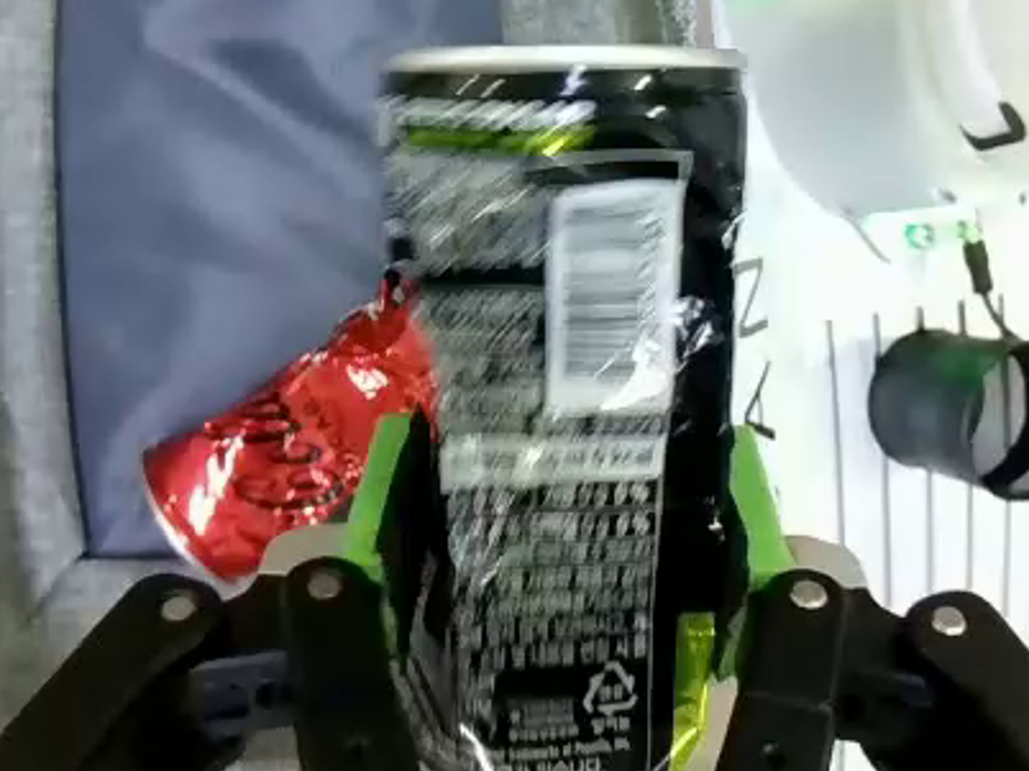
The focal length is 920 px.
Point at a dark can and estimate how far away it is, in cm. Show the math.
Position in the image: (561, 175)
Edge pixels: (438, 417), (728, 417)
Apparent span = 728 − 438 = 290 px
Real span ≈ 3.9 cm
Distance = focal length × real span / apparent span = 920 × 3.9 / 290 = 12.4 cm
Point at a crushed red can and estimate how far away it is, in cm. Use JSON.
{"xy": [267, 470], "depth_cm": 25.1}
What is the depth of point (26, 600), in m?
0.255
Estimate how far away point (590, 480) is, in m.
0.120
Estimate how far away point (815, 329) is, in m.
0.394
